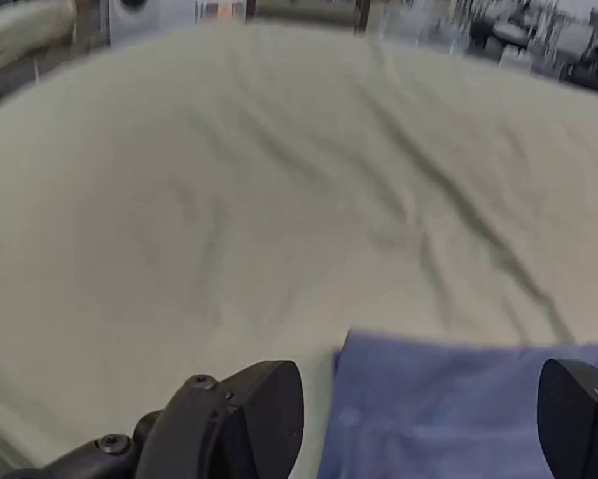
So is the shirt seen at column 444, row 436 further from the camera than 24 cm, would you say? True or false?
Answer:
False
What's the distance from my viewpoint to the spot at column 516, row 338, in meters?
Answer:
It's 0.222 m away.
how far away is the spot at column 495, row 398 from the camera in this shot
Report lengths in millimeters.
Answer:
Approximately 189 mm.
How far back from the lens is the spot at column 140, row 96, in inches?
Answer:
21.4 in from the camera.
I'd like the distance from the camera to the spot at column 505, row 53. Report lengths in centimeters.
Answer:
276.7 cm, roughly.
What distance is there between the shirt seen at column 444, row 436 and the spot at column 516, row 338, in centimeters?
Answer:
About 9.6 cm apart.
